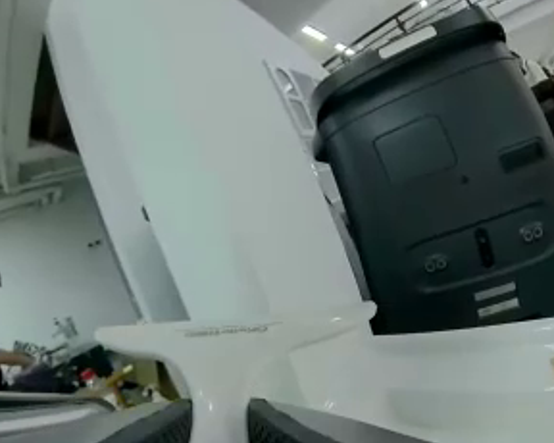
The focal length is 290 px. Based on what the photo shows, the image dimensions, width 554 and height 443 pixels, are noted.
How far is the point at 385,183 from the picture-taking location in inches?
26.83

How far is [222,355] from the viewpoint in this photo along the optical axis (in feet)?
0.38

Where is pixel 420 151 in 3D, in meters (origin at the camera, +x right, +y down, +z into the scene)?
(0.320, -0.158, 0.639)

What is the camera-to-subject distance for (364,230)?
2.380 ft

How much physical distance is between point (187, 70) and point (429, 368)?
561 mm

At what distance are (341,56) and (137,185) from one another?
20.487ft

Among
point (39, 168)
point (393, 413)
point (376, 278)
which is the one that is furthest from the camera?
point (39, 168)

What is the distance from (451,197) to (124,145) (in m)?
0.68

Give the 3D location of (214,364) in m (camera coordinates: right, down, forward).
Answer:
(-0.025, 0.060, 0.111)

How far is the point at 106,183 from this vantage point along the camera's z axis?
122.7 centimetres

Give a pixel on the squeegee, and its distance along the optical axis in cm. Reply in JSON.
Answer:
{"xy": [224, 347], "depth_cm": 11.9}

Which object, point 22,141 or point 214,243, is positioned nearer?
point 214,243

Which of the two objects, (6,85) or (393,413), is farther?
(6,85)

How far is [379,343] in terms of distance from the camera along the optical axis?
48.7 centimetres

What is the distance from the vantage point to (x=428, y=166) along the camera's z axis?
0.64 m

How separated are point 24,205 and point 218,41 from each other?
4001 mm

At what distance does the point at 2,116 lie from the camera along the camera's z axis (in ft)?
5.51

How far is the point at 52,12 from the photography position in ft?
3.97
